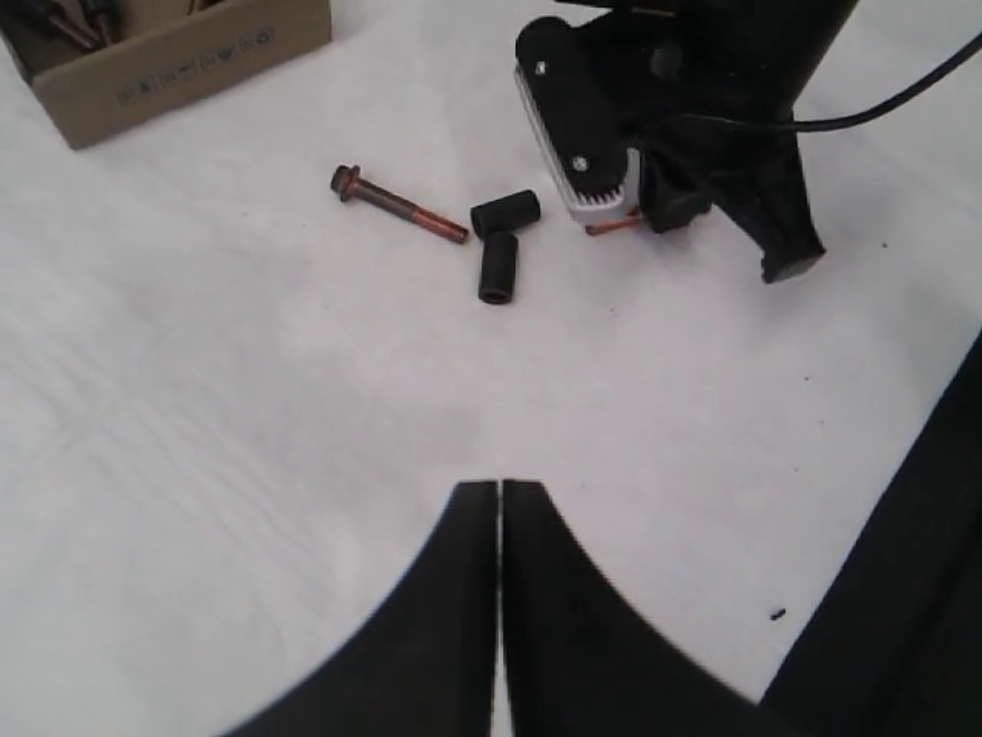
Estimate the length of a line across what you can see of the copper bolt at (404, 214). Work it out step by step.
True span ≈ 6.3 cm
Endpoints: (335, 175), (445, 238)
Span in the image = √((445 - 335)² + (238 - 175)²) = 127 px
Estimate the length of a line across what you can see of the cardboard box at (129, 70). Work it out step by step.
True span ≈ 13.8 cm
Endpoints: (28, 82), (310, 49)
Span in the image = √((310 - 28)² + (82 - 49)²) = 284 px
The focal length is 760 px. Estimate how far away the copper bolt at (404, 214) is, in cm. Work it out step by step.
Depth = focal length × true span / span in the image = 760 × 6.3 / 127 = 37.7 cm
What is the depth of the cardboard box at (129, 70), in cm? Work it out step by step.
Depth = focal length × true span / span in the image = 760 × 13.8 / 284 = 36.9 cm
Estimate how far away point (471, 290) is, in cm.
38.2
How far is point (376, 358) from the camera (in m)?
0.363
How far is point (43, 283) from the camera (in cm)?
35.4
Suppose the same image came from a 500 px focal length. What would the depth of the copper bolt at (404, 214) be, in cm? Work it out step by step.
Depth = focal length × true span / span in the image = 500 × 6.3 / 127 = 24.8 cm
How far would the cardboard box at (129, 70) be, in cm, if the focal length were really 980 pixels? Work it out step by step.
Depth = focal length × true span / span in the image = 980 × 13.8 / 284 = 47.6 cm
